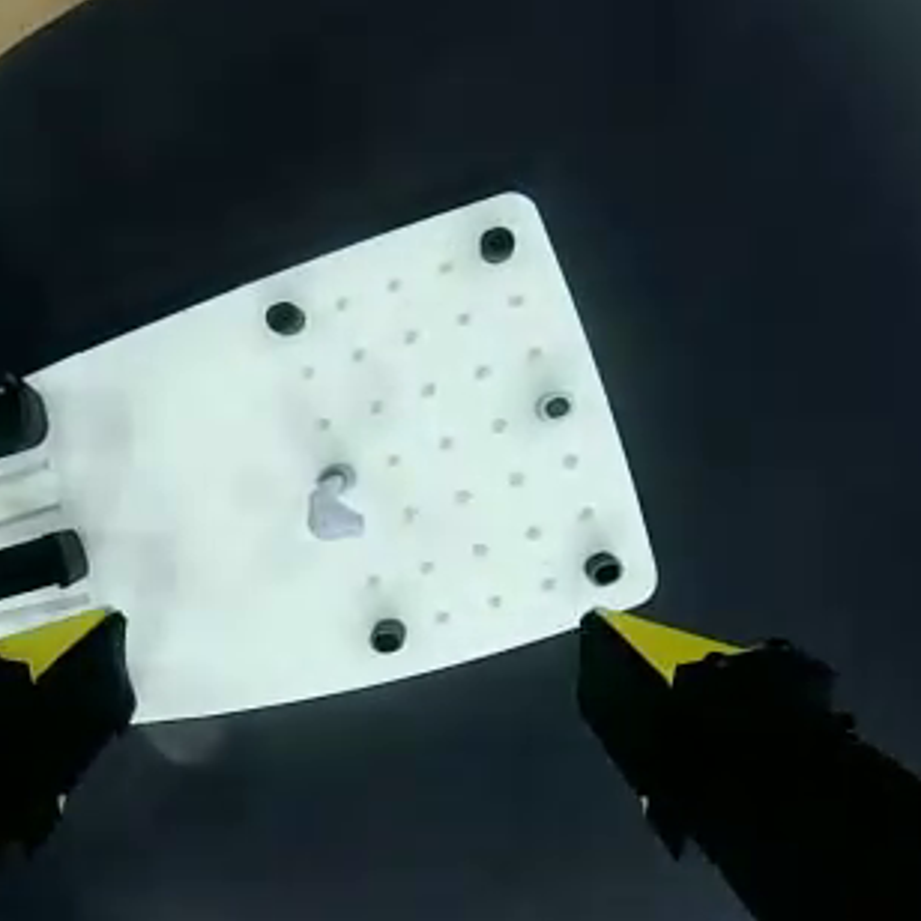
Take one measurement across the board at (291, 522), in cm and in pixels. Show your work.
True size ≈ 15.7 cm
Opposite edges: (217, 297), (347, 689)
Apparent size = √((347 - 217)² + (689 - 297)²) = 413 px
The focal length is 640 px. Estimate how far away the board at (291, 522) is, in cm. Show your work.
Distance = focal length × true size / apparent size = 640 × 15.7 / 413 = 24.3 cm
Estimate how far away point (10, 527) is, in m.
0.244
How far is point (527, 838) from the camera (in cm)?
21.5
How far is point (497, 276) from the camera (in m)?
0.220
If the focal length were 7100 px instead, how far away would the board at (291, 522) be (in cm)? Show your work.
Distance = focal length × true size / apparent size = 7100 × 15.7 / 413 = 269.9 cm
